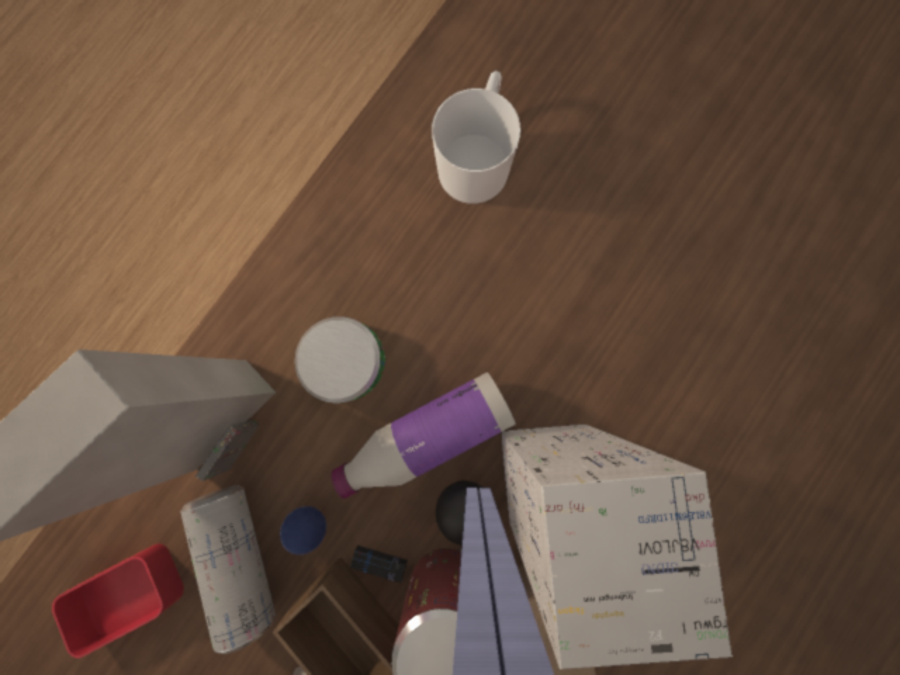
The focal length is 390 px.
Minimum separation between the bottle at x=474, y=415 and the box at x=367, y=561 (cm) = 5.7
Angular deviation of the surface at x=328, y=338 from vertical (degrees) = 90
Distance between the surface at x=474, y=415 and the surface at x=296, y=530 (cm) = 19.7
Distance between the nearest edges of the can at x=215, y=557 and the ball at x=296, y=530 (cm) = 2.7
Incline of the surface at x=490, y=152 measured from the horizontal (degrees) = 0
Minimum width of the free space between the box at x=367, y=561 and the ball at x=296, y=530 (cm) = 3.3
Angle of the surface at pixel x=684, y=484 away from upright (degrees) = 90
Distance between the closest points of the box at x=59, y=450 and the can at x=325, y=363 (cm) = 3.9
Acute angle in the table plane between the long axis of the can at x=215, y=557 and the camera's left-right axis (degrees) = 72
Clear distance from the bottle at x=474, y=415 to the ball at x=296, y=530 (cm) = 3.3
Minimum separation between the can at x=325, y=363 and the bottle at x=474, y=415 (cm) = 3.8
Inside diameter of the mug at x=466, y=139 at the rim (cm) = 8.0
